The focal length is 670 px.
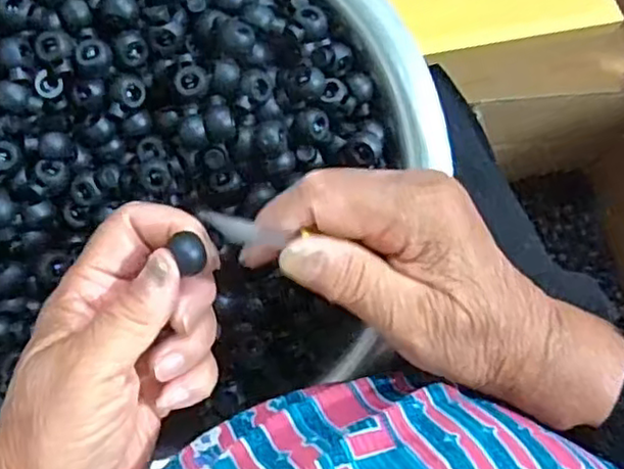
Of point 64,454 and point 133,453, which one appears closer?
point 64,454

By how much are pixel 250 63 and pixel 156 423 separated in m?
0.17

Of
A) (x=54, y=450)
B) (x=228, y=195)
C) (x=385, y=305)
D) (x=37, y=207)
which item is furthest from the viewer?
(x=228, y=195)

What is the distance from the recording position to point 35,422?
0.23 meters

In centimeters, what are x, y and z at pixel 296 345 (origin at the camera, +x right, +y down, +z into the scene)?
(-0.9, 5.6, 34.5)

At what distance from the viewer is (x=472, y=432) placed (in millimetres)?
261

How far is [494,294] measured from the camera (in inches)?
10.52

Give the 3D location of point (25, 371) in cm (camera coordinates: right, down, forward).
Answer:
(-10.3, 4.9, 23.4)

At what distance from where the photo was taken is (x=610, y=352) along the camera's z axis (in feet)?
0.91

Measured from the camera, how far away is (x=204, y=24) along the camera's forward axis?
320 millimetres

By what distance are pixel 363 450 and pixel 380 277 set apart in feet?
0.20

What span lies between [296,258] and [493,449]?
0.319 ft

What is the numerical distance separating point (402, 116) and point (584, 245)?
589mm

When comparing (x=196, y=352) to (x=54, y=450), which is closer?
(x=54, y=450)

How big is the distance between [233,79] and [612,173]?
0.64 meters

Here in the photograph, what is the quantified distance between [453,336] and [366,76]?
0.486 feet

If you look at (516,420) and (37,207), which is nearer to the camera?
(516,420)

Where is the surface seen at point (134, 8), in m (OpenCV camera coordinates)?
(-0.084, -0.107, 0.305)

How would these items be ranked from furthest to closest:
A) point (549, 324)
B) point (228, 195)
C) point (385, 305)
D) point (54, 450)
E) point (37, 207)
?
point (228, 195), point (37, 207), point (549, 324), point (385, 305), point (54, 450)

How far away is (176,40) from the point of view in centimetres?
31.2

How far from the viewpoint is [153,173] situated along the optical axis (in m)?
0.32

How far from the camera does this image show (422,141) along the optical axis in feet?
1.13

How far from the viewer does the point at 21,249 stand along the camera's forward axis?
31.4 centimetres
